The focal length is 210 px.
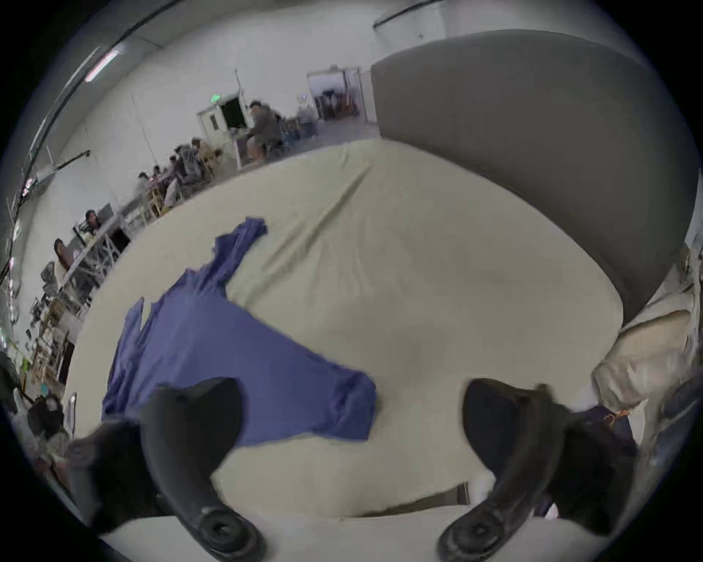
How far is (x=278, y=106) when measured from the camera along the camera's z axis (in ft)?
14.99

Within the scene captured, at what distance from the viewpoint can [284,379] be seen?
9.24 inches

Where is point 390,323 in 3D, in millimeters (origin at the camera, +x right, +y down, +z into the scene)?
(52, 57, 270)

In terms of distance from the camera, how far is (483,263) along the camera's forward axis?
11.99 inches

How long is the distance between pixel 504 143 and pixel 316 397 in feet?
2.31

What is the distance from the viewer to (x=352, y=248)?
0.39 metres

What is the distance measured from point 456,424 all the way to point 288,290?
1.005 feet

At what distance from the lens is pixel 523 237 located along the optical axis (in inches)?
12.91

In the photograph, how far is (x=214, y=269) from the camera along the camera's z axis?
1.335ft

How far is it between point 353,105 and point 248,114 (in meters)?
3.58

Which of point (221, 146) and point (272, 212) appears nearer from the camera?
point (272, 212)

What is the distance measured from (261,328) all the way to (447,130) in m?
0.83

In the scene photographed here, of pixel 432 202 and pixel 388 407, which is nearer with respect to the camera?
pixel 388 407

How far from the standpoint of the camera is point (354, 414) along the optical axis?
0.19 metres

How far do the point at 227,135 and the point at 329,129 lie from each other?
3253 mm

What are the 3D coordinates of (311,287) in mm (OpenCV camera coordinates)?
(-65, 10, 336)

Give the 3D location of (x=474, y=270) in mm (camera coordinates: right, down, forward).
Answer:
(200, -18, 299)

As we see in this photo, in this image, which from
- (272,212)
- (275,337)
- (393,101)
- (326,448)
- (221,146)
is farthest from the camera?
(221,146)

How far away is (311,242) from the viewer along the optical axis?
419mm

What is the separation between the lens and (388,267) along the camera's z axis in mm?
339

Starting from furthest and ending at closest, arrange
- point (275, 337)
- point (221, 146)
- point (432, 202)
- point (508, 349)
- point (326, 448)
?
point (221, 146), point (432, 202), point (275, 337), point (508, 349), point (326, 448)

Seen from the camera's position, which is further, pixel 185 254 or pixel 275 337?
pixel 185 254

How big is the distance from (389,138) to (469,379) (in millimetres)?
1265
